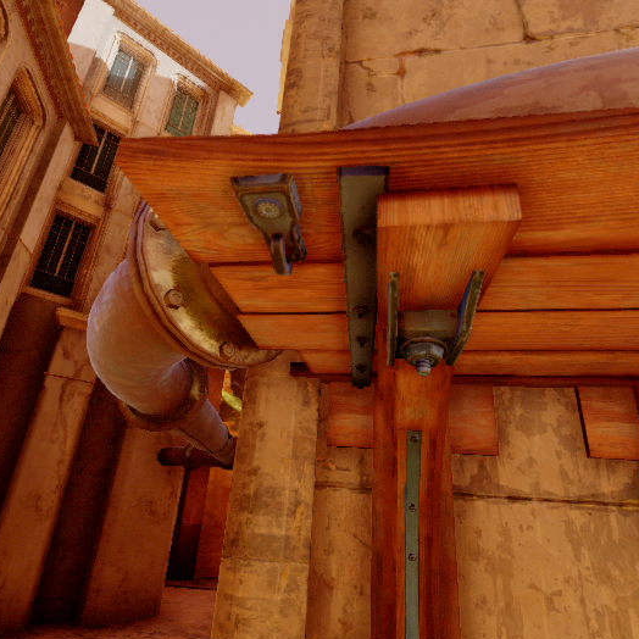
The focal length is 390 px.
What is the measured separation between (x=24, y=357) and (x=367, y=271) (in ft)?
40.1

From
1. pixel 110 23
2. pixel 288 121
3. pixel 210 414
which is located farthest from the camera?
pixel 110 23

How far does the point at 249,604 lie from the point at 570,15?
3.72 metres

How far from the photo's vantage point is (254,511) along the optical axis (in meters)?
1.52

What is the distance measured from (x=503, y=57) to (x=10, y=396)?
12.0 m

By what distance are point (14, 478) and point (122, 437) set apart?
2515 millimetres

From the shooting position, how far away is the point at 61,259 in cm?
1168

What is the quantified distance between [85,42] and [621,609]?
60.2ft

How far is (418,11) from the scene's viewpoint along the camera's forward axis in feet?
9.37

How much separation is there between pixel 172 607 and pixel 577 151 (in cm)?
1398

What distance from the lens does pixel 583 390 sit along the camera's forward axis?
1.60m

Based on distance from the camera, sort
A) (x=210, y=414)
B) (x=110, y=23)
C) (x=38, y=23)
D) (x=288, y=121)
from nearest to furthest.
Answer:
(x=288, y=121) → (x=210, y=414) → (x=38, y=23) → (x=110, y=23)

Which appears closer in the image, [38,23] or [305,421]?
[305,421]

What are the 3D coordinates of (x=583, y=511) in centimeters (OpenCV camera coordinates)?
(100, 73, 145)

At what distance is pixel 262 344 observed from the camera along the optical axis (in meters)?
1.39

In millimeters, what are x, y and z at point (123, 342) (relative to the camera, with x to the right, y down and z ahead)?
(-838, 100, 1661)

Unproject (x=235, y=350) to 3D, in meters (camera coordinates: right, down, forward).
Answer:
(-0.30, 0.11, 1.38)

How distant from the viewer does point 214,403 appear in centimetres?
1678

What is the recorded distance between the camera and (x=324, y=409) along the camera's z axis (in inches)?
69.3

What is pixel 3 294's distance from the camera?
9.01m

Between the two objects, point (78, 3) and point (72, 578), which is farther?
point (78, 3)

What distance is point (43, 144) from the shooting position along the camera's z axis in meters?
10.4

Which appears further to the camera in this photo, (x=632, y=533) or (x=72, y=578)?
(x=72, y=578)
